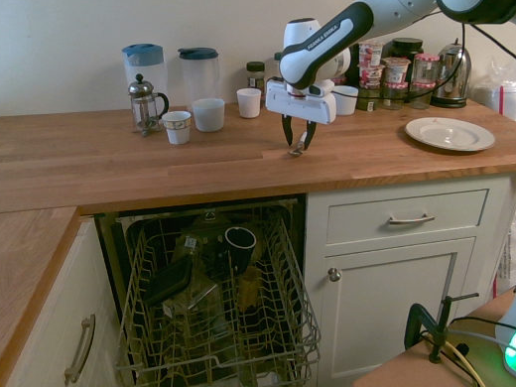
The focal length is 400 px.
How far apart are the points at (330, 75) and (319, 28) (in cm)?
12.0
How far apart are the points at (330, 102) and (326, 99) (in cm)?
1.6
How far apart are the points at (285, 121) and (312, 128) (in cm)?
8.4
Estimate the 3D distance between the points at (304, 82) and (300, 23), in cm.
16.5
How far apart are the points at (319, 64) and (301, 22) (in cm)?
16.6
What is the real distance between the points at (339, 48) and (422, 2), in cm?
16.5
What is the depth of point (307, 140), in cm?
108.5
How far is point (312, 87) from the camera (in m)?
0.978
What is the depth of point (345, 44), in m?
0.760
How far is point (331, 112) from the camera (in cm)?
100.8
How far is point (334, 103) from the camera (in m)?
1.015
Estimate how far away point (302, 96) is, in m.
1.018
